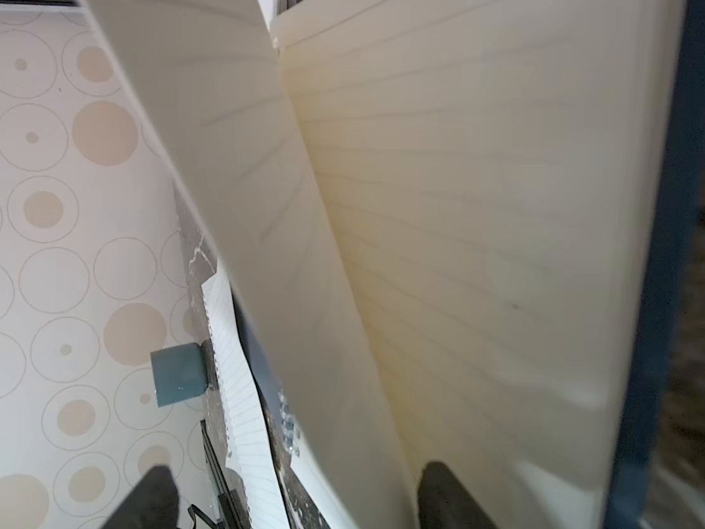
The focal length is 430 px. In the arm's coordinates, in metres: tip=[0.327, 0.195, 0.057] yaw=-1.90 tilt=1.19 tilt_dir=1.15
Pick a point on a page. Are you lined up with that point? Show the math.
Page: pixel (512, 267)
Going straight down, the gripper lands at: (299, 484)
Error right in the image: about 0.007 m
Error up in the image: about 0.046 m
Image right, in the arm's axes = (cos(yaw), sin(yaw)) = (cos(-1.90), sin(-1.90)) = (-0.323, -0.946)
Image up, in the arm's axes = (-sin(yaw), cos(yaw)) = (0.946, -0.323)
Move = error right * image right + error up * image up = 0.007 * (-0.323, -0.946) + 0.046 * (0.946, -0.323) = (0.041, -0.021) m
New position = tip + move = (0.327, 0.195) + (0.041, -0.021) = (0.368, 0.174) m
Distance to move = sqrt(0.041^2 + (-0.021)^2) = 0.046 m
Lined up (within 0.02 m)? 0.046 >= 0.02, so no
